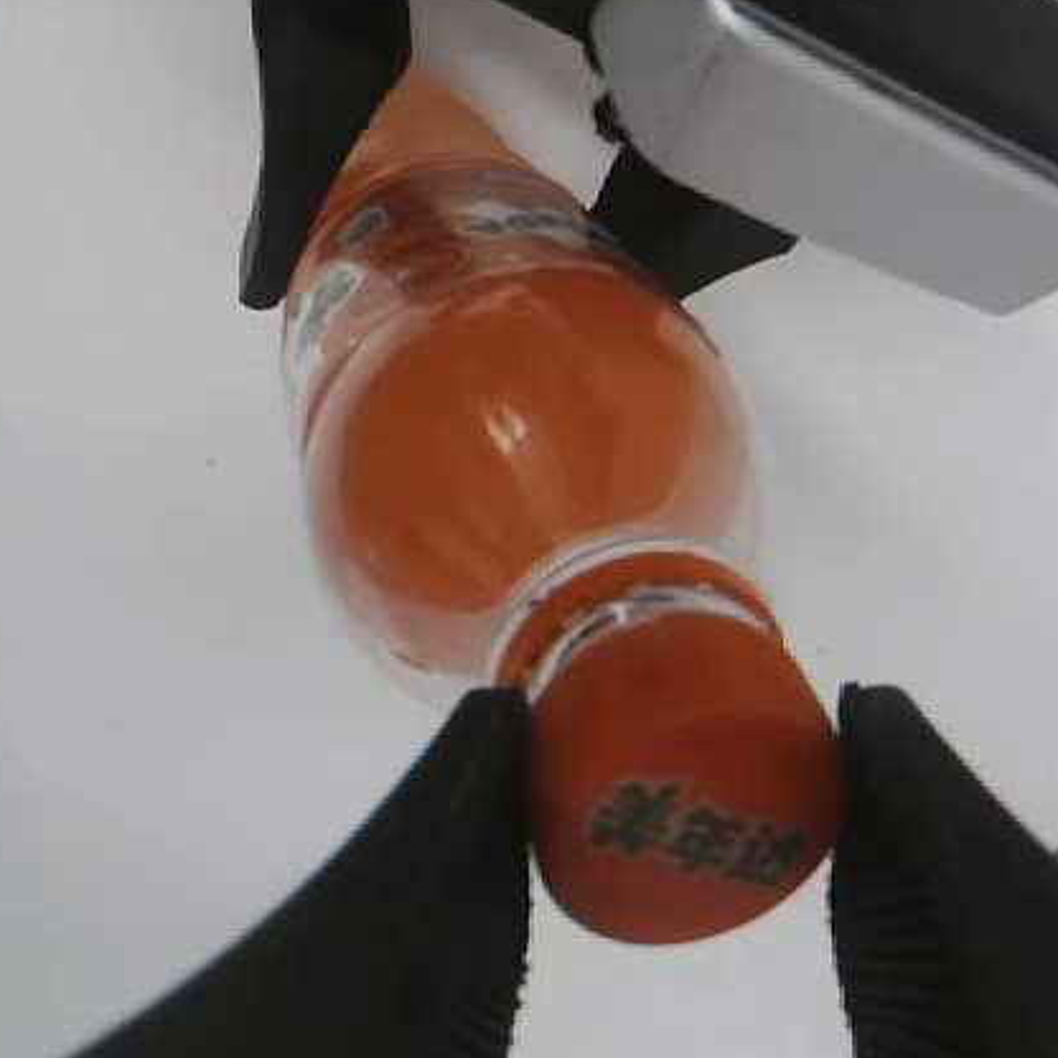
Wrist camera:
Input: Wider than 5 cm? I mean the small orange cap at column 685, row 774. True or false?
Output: False
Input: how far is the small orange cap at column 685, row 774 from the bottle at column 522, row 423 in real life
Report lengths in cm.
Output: 5.2
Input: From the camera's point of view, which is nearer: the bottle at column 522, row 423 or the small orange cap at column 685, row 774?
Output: small orange cap
